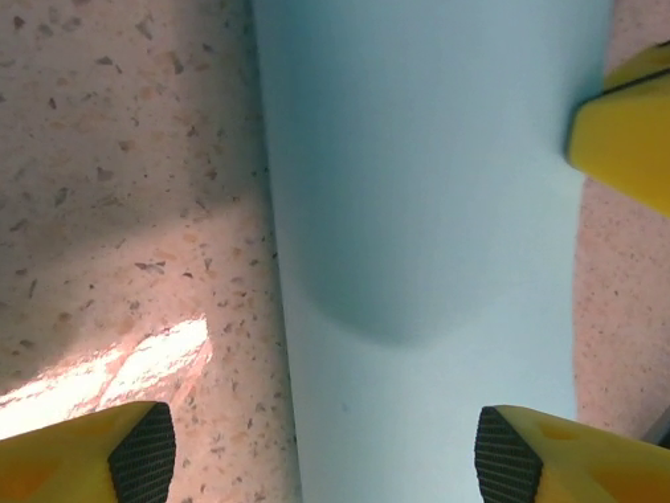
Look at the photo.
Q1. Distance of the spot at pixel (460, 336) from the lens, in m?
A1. 0.129 meters

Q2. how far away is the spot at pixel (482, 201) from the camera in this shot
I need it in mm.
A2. 118 millimeters

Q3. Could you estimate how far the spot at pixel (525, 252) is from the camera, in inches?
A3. 5.0 inches

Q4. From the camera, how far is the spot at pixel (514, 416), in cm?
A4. 8.3 centimeters

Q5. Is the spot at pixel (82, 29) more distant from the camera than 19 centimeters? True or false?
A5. False

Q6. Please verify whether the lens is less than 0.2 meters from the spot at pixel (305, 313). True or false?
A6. True

